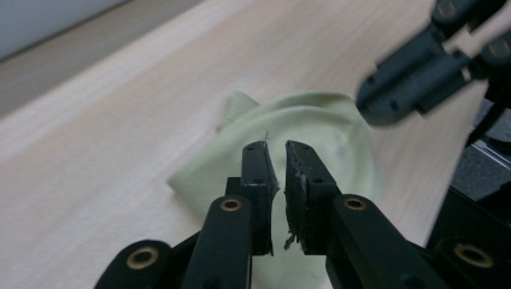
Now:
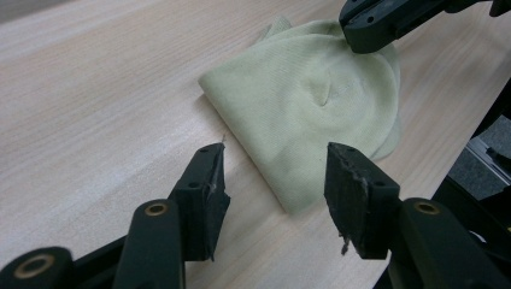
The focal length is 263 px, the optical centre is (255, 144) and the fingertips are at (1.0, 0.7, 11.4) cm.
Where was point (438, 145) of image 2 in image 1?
[421, 186]
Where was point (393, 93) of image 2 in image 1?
[365, 148]
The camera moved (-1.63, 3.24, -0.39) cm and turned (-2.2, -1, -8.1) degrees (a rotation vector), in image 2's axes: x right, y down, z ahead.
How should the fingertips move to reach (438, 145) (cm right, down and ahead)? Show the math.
In image 1: (421, 186)
Lens distortion: small
With the camera's turn undone = (421, 186) rotated by (2.2, 1, 8.1) degrees = (419, 199)
Shift in y = 199 - 145 = 54 px
Pixels from centre = 199 - 144 = 55 px
Depth = (focal length * move down - pixels from centre * move ahead) / shift = (263 * 3.24 - 55 * (-0.39)) / 54 = (852.12 - (-21.45)) / 54 = 873.57 / 54 = 16.2 cm
Right of the camera = (x - centre x) * depth / focal length = (438 - 255) * 16.2 / 263 = 11.3 cm
Down from the camera = (y - centre y) * depth / focal length = (145 - 144) * 16.2 / 263 = 0.1 cm
Offset = (right, down, depth) - fingertips = (11.3, 0.1, 16.2) - (1.0, 0.7, 11.4) = (10.3, -0.6, 4.8) cm
Between the fingers? no
